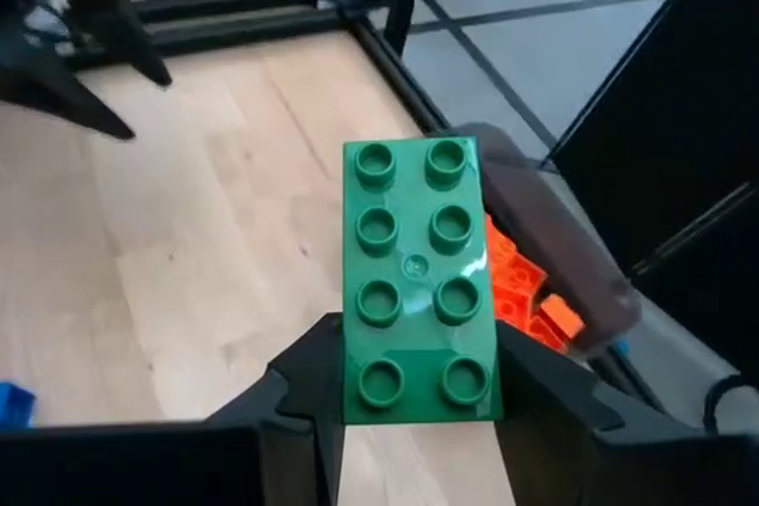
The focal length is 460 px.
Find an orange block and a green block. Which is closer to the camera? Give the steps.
Orange block: pixel (557, 314), depth ≈ 30.5 cm
Green block: pixel (419, 331), depth ≈ 9.3 cm
Comparison: 9.3 < 30.5
Closer: green block
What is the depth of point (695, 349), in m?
1.407
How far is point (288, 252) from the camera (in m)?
0.367
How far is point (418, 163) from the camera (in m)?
0.103
